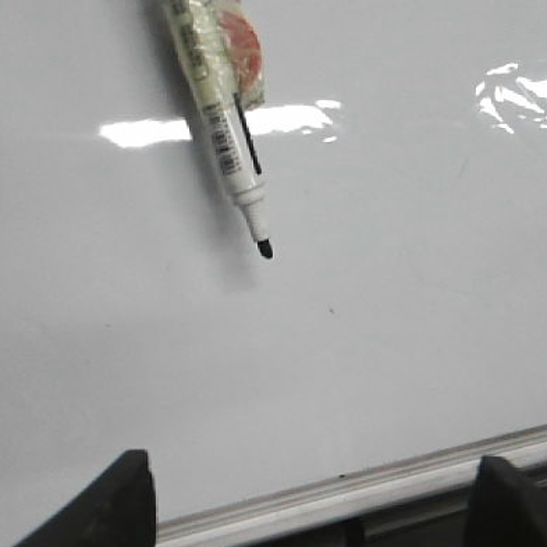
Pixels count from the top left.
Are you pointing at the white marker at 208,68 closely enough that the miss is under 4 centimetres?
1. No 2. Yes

1.

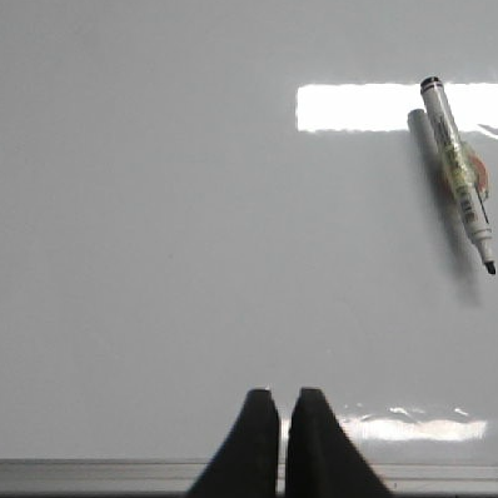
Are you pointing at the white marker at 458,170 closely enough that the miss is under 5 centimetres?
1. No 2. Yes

1.

